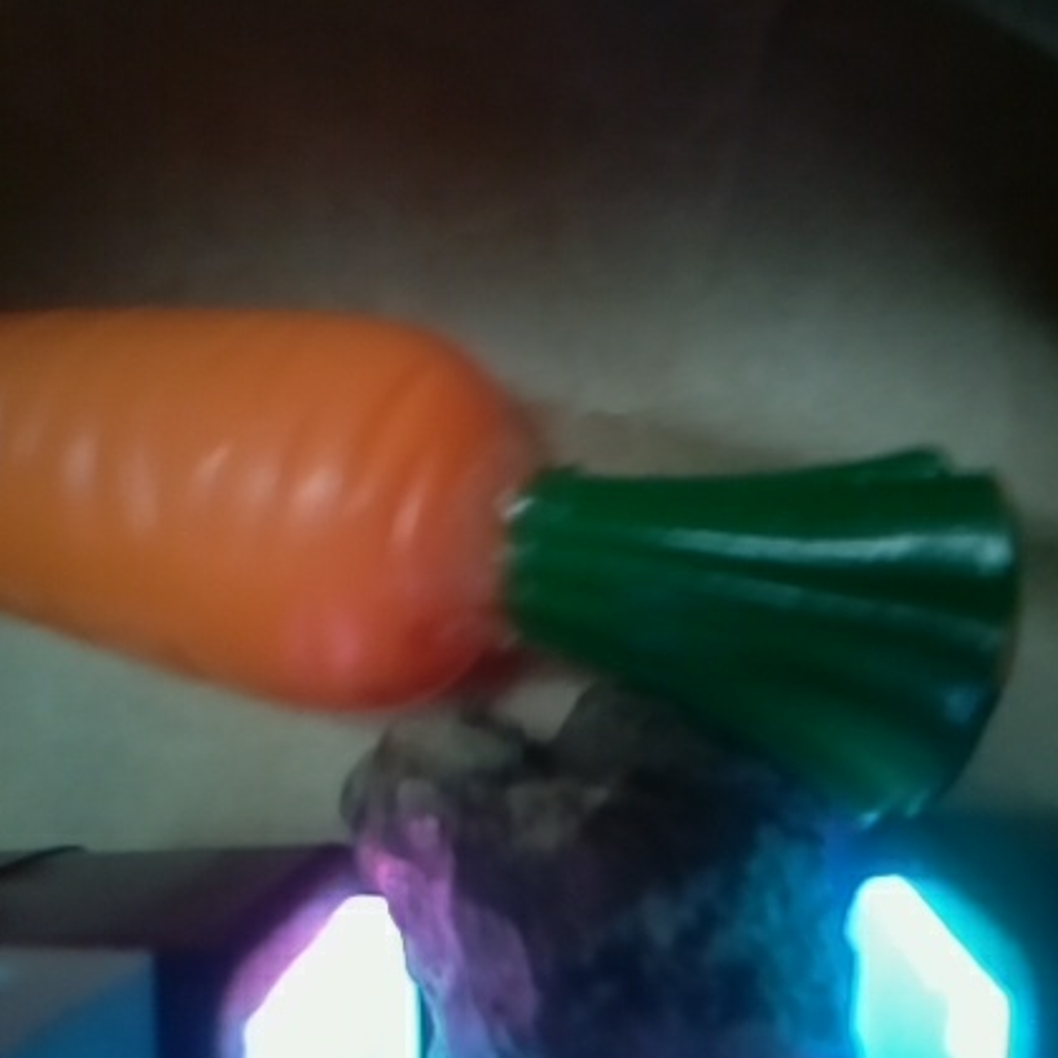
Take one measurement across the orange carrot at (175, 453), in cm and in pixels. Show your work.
True size ≈ 2.3 cm
Endpoints: (164, 664), (184, 310)
Size in pixels = sqrt((184 - 164)^2 + (664 - 310)^2) = 355 px
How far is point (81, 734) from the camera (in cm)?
7.4
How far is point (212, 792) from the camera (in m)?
0.072
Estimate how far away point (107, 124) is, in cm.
6.1
